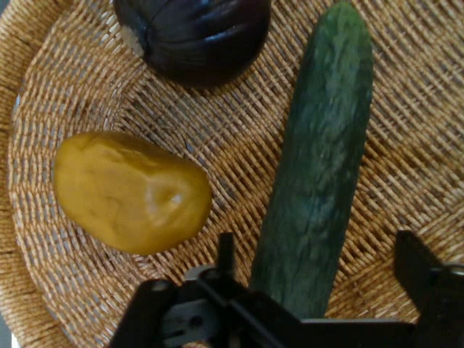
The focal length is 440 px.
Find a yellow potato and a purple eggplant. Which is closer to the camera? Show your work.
Yellow potato: pixel (131, 192), depth ≈ 22.9 cm
Purple eggplant: pixel (191, 36), depth ≈ 19.7 cm
Depths: 19.7 < 22.9
Closer to the camera: purple eggplant
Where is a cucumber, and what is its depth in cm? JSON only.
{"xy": [320, 174], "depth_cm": 19.6}
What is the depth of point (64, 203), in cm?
24.3
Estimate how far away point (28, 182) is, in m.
0.263
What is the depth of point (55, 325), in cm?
24.5
